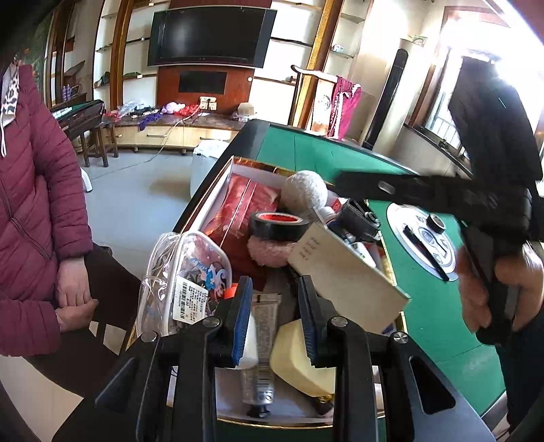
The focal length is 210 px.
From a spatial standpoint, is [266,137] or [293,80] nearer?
[266,137]

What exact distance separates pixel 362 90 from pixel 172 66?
191.3cm

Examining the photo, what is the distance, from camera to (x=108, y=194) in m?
1.18

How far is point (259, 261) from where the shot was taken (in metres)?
0.20

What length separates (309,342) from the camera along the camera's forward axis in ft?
0.25

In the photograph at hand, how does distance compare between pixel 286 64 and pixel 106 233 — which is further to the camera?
pixel 286 64

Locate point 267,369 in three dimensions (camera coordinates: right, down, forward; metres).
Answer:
(-0.005, 0.106, 0.134)

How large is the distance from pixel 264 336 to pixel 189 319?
0.197 ft

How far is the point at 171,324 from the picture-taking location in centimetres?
10.4

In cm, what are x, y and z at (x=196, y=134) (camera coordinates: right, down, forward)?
(-67.8, -84.6, 160.4)

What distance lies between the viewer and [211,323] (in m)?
0.08

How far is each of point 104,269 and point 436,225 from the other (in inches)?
28.71

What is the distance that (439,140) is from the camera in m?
1.27

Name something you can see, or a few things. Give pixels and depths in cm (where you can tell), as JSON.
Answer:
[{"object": "white fuzzy ball", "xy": [303, 190], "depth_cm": 25.5}, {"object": "clear pouch", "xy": [184, 272]}, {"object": "green felt table", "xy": [442, 323]}, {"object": "gold-rimmed open box", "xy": [218, 190], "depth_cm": 24.1}, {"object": "black tape roll", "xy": [277, 225], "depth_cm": 18.7}, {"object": "cream box", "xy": [343, 282], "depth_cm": 13.9}]

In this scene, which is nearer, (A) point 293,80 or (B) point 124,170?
(B) point 124,170

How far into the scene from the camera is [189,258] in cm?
14.4

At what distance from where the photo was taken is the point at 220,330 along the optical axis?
7.5 centimetres

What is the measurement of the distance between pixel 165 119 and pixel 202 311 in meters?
2.05
